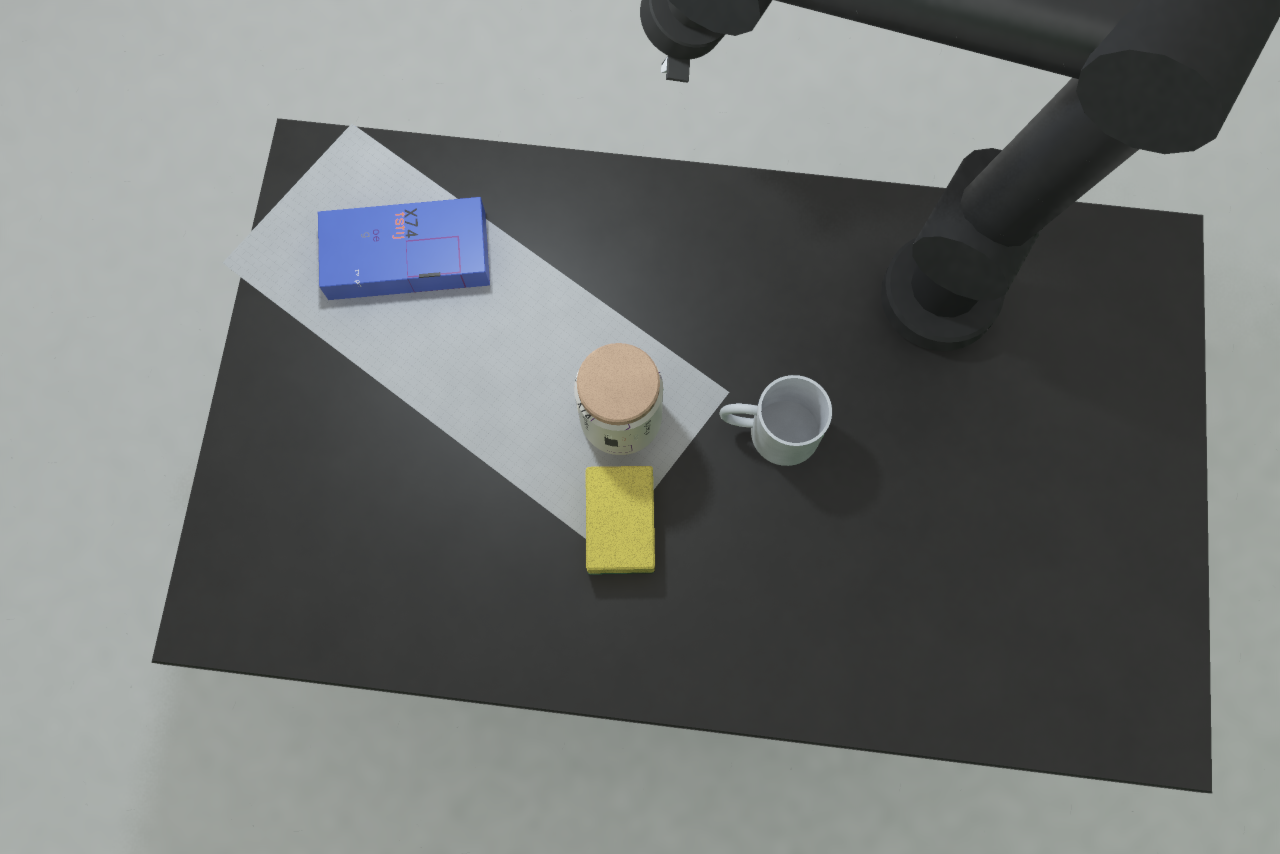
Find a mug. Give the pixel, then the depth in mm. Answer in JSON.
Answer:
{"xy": [786, 418], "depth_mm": 1227}

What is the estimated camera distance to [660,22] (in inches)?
39.97

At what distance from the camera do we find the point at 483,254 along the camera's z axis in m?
1.243

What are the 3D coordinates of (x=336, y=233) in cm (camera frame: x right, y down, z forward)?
(-33.1, -21.1, 125.1)

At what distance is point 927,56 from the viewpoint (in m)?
2.070

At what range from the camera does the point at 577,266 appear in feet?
4.203

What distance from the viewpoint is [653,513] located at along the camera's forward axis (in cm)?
117.1

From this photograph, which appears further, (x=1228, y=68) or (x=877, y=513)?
(x=877, y=513)

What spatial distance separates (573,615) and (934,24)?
0.659m

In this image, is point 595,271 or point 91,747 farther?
point 91,747

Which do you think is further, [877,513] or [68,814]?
[68,814]

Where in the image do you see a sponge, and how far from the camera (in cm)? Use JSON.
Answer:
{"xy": [620, 520], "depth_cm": 116.8}

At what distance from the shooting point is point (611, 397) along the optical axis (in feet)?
3.647

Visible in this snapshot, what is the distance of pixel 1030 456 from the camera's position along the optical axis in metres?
1.218

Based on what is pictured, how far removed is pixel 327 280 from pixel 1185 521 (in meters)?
0.942

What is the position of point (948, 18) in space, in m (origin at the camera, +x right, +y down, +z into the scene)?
(0.218, -0.288, 0.811)

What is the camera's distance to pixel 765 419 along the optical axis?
122.7 cm

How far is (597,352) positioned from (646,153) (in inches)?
38.82

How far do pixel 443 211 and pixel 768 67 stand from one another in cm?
101.0
